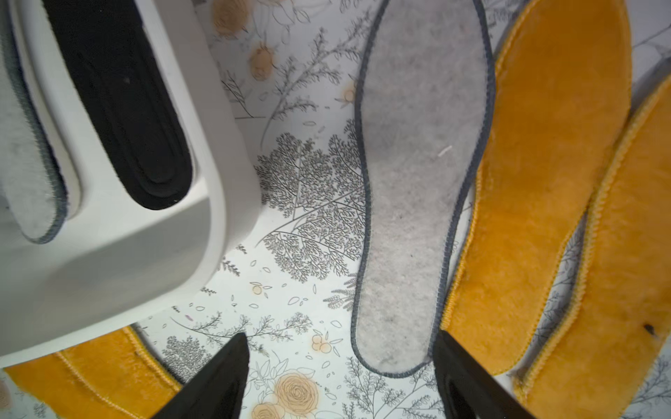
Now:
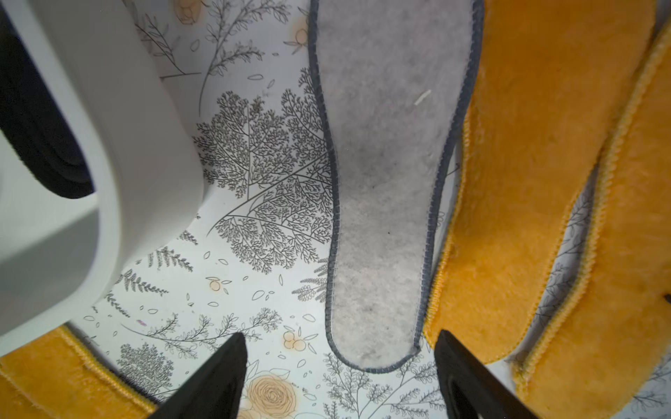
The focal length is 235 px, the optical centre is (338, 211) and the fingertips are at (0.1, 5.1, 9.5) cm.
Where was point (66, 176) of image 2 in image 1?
[149, 191]
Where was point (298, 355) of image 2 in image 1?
[323, 357]
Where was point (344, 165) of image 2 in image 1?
[377, 198]
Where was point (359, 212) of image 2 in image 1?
[387, 236]
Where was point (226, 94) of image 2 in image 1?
[284, 134]
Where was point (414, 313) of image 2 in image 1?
[429, 326]
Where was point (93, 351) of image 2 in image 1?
[143, 340]
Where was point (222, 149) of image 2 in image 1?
[276, 177]
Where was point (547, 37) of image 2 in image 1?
[544, 113]
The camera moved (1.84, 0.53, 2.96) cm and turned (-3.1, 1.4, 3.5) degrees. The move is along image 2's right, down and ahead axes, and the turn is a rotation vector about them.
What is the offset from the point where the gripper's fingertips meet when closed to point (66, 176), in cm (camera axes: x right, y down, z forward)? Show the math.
Same point in image 1: (149, 191)
Lens distortion: small
With the camera's turn undone = (149, 191) rotated by (3.1, -1.4, -3.5) degrees = (137, 190)
Shift in x = 137 − 66 = 71 px
Pixels from centre = 137 − 338 = -201 px
Depth = (focal length × move right − pixels from centre × move ahead) / shift = (235 × 1.84 − (-201) × 2.96) / 71 = (432.4 − (-594.96)) / 71 = 1027.36 / 71 = 14.5 cm
Right of the camera ≈ -16.8 cm
Down from the camera ≈ -2.0 cm
From the fingertips = (right, down, depth) − fingertips = (-16.8, -2.0, 14.5) − (0.1, 5.1, 9.5) = (-16.9, -7.1, 5.0) cm
Is that point where the fingertips would close? no
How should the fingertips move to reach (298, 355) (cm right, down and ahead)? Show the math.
Same point in image 1: (323, 357)
Lens distortion: small
With the camera's turn undone = (323, 357) rotated by (3.1, -1.4, -3.5) degrees = (326, 341)
Shift in x = 326 − 298 = 28 px
Pixels from centre = 326 − 338 = -12 px
Depth = (focal length × move right − pixels from centre × move ahead) / shift = (235 × 1.84 − (-12) × 2.96) / 28 = (432.4 − (-35.52)) / 28 = 467.92 / 28 = 16.7 cm
Right of the camera ≈ -2.9 cm
Down from the camera ≈ 9.6 cm
From the fingertips = (right, down, depth) − fingertips = (-2.9, 9.6, 16.7) − (0.1, 5.1, 9.5) = (-3.0, 4.5, 7.2) cm
Is that point where the fingertips would close? no
